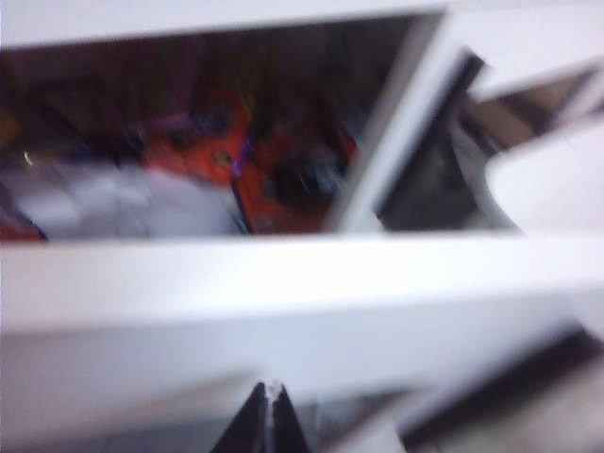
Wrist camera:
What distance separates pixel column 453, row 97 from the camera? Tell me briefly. It's about 27.0 centimetres away.
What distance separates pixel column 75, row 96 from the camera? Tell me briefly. It's about 59.1 centimetres away.
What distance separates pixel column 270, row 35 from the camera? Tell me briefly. It's about 67.0 centimetres away.
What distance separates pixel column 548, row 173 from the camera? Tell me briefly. It's about 34.7 centimetres away.
